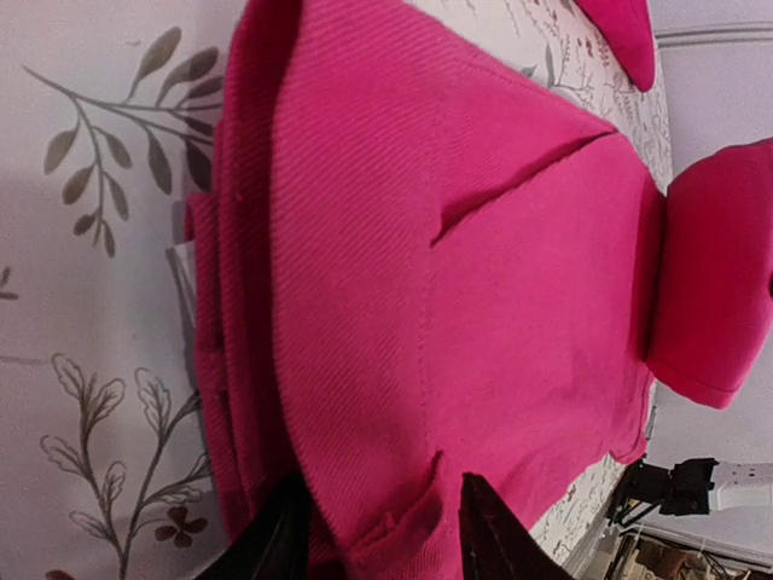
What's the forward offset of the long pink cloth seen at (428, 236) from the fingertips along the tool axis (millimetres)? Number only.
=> 36
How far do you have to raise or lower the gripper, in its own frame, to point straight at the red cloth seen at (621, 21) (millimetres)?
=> up 164
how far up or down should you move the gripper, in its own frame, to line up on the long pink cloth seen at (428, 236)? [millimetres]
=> up 54
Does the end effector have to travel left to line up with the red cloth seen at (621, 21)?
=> No.
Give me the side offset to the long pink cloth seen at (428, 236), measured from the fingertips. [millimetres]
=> right 11
